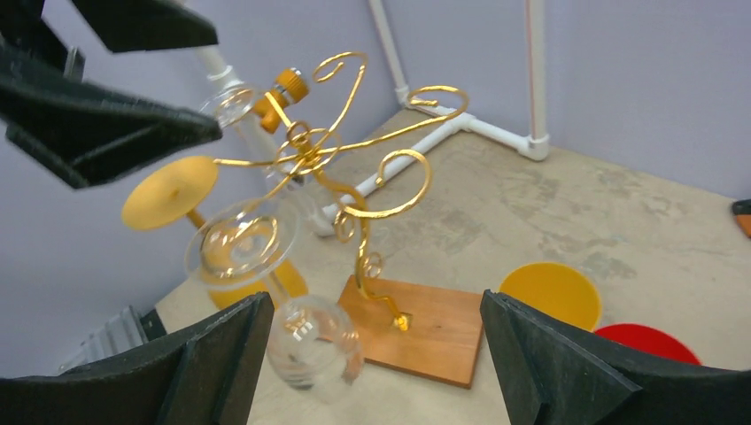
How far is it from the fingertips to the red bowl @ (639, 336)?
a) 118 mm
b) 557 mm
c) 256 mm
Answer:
c
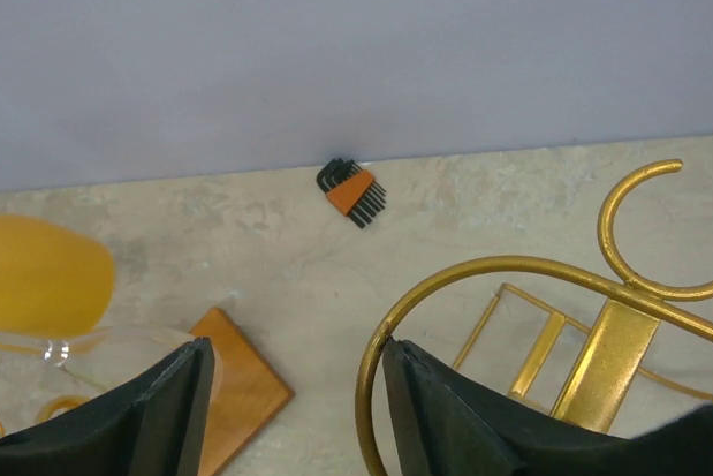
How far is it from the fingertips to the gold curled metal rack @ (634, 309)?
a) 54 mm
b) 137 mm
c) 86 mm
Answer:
c
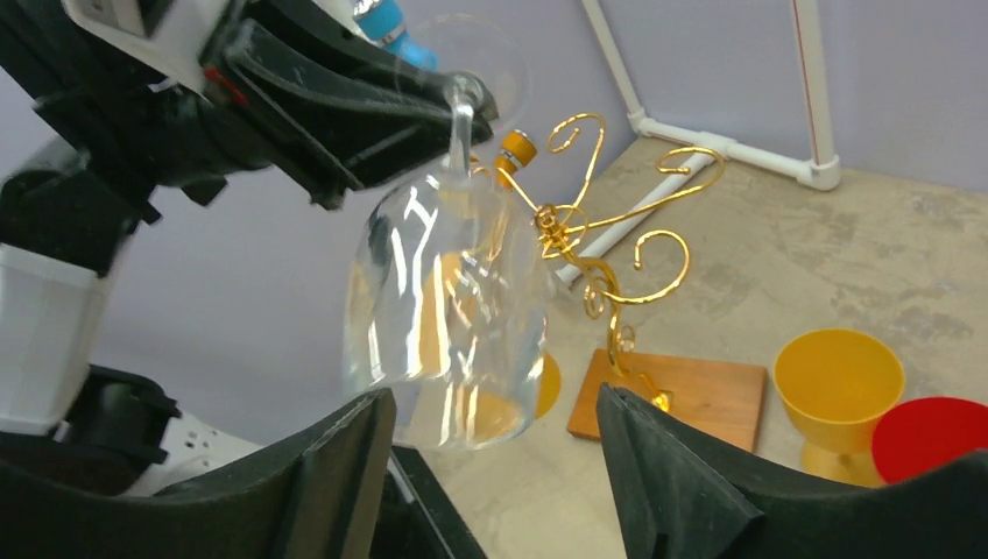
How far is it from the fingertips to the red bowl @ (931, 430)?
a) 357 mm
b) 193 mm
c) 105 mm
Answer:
a
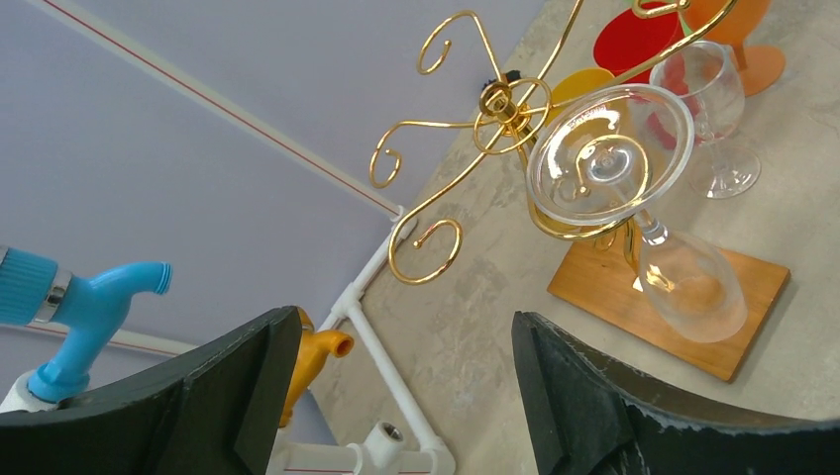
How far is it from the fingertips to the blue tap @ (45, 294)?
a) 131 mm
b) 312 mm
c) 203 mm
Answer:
c
